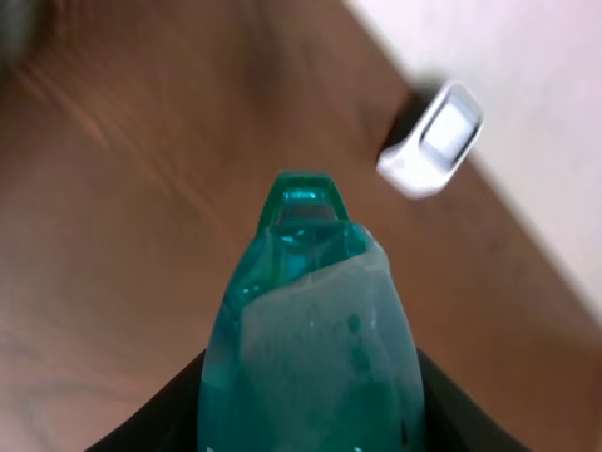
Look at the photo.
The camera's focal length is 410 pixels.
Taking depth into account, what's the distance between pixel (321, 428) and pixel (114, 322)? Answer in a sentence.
The distance separating pixel (321, 428) and pixel (114, 322) is roughly 14.7 in.

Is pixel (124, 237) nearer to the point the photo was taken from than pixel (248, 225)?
yes

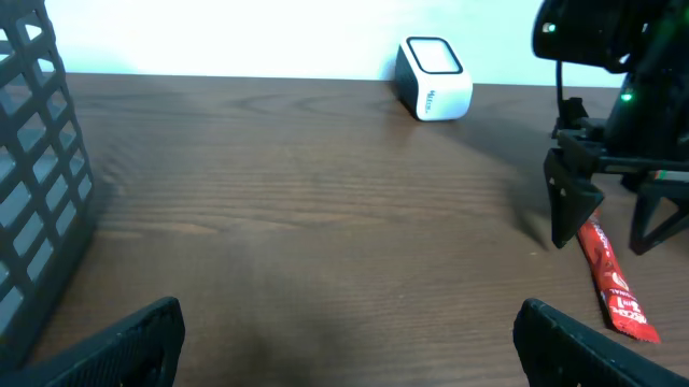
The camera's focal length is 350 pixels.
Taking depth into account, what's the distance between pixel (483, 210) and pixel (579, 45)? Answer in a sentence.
The distance separating pixel (483, 210) and pixel (579, 45) is roughly 6.9 in.

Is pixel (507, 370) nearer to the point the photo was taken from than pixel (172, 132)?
yes

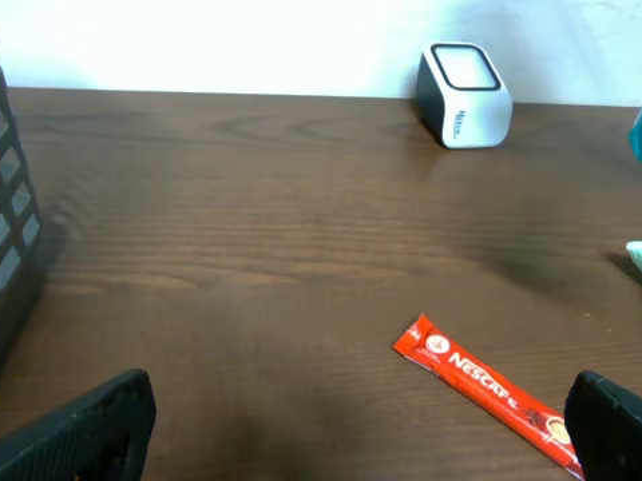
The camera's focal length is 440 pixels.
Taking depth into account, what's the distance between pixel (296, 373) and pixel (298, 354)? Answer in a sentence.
The distance separating pixel (296, 373) and pixel (298, 354) is roughly 0.5 in.

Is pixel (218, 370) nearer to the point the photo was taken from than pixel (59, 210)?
yes

